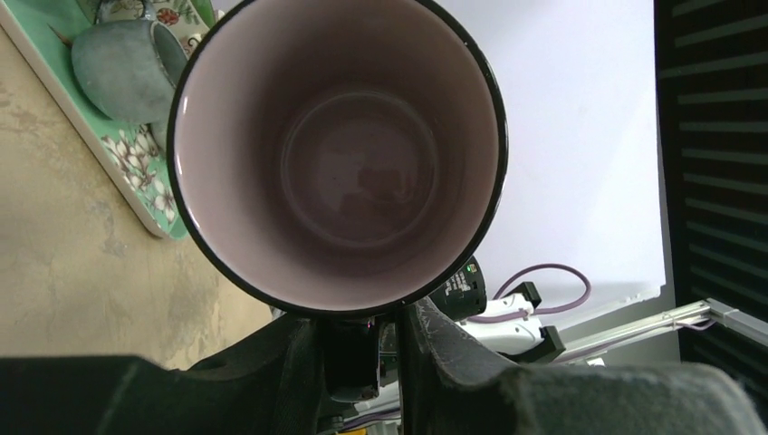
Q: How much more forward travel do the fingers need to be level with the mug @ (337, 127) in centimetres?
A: 5.0
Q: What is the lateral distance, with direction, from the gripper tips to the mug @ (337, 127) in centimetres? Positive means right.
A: -1.3
